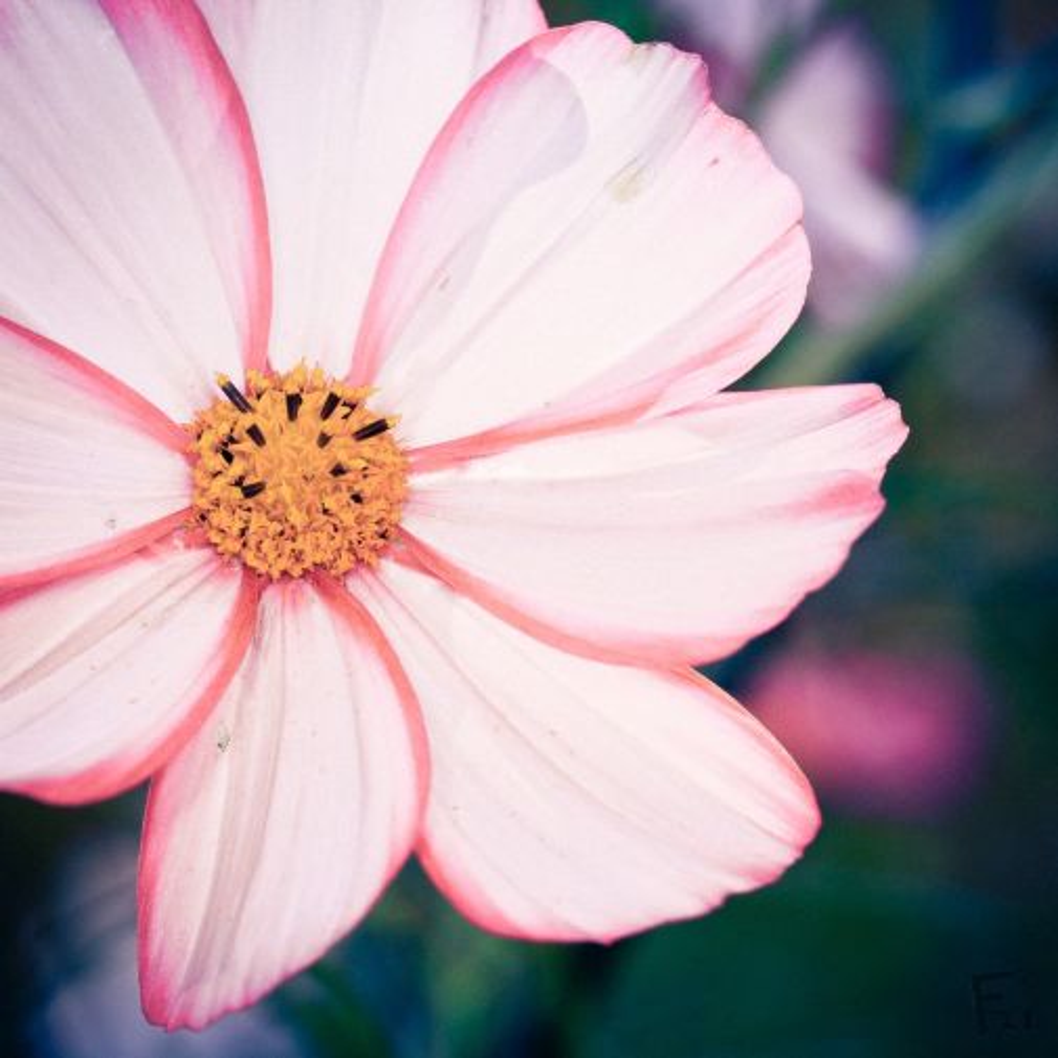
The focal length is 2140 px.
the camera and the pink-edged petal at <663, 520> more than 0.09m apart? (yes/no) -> yes
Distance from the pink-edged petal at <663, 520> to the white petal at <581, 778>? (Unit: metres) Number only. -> 0.019
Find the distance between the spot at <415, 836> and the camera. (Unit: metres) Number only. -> 0.143
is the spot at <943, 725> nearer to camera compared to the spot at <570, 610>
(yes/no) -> no
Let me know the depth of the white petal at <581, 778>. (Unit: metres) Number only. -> 0.149
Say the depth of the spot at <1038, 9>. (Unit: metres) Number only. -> 0.188
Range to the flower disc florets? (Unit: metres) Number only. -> 0.151
